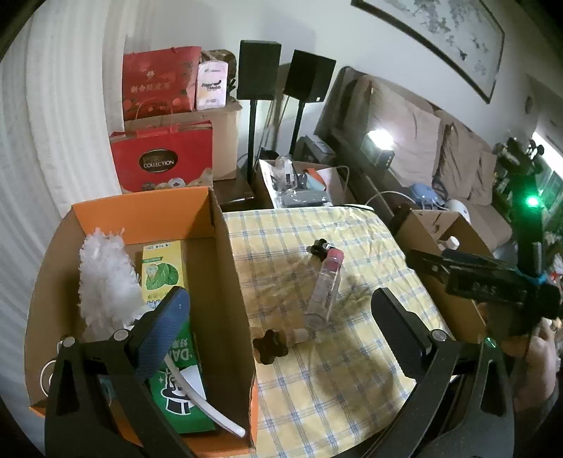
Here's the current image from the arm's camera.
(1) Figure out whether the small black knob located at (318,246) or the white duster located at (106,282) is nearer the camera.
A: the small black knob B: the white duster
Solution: B
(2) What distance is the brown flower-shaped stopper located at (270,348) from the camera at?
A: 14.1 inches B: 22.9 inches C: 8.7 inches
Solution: C
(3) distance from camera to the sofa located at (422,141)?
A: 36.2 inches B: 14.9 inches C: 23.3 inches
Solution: A
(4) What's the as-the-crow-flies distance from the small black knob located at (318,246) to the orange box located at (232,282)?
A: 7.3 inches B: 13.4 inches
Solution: A
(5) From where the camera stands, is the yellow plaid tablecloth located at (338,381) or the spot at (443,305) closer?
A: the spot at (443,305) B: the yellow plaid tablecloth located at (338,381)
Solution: B
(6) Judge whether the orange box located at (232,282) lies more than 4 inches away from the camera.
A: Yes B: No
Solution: A
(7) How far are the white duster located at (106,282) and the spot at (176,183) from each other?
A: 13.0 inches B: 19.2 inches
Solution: B
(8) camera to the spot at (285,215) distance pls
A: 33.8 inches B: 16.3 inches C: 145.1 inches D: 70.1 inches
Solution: B
